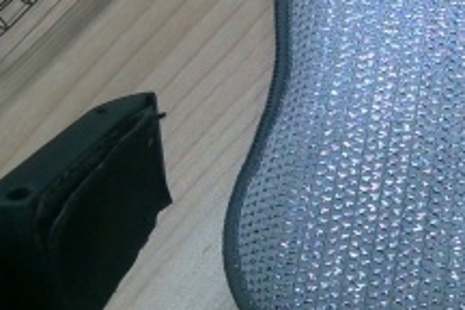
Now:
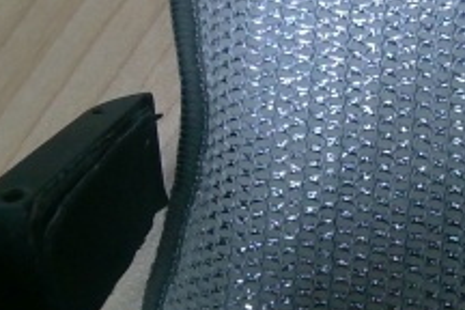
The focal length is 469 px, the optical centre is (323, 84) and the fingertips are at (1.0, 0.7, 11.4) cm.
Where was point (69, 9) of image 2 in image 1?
[206, 8]
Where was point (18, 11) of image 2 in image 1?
[173, 8]
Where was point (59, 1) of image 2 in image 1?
[200, 3]
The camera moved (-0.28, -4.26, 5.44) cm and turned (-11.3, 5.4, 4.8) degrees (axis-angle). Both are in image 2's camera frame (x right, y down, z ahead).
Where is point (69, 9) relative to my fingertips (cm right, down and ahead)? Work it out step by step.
In image 1: (206, 8)
Lens distortion: small
With the camera's turn undone = (206, 8) rotated by (11.3, -5.4, -4.8) degrees = (139, -82)
Shift in y = -82 − 9 = -91 px
Pixels from centre = -82 − 84 = -166 px
Depth = (focal length × move down − pixels from centre × move ahead) / shift = (469 × (-4.26) − (-166) × 5.44) / (-91) = (-1997.94 − (-903.04)) / (-91) = -1094.9 / (-91) = 12.0 cm
Right of the camera = (x − centre x) × depth / focal length = (69 − 323) × 12.0 / 469 = -6.5 cm
Down from the camera = (y − centre y) × depth / focal length = (9 − 84) × 12.0 / 469 = -1.9 cm
Offset = (right, down, depth) − fingertips = (-6.5, -1.9, 12.0) − (1.0, 0.7, 11.4) = (-7.5, -2.6, 0.6) cm
Between the fingers? no
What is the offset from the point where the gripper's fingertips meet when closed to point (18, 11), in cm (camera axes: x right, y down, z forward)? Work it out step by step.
In image 1: (173, 8)
Lens distortion: small
With the camera's turn undone = (173, 8) rotated by (11.3, -5.4, -4.8) degrees = (103, -80)
Shift in y = -80 − 11 = -91 px
Pixels from centre = -80 − 84 = -164 px
Depth = (focal length × move down − pixels from centre × move ahead) / shift = (469 × (-4.26) − (-164) × 5.44) / (-91) = (-1997.94 − (-892.16)) / (-91) = -1105.78 / (-91) = 12.2 cm
Right of the camera = (x − centre x) × depth / focal length = (18 − 323) × 12.2 / 469 = -7.9 cm
Down from the camera = (y − centre y) × depth / focal length = (11 − 84) × 12.2 / 469 = -1.9 cm
Offset = (right, down, depth) − fingertips = (-7.9, -1.9, 12.2) − (1.0, 0.7, 11.4) = (-8.9, -2.6, 0.8) cm
Between the fingers? no
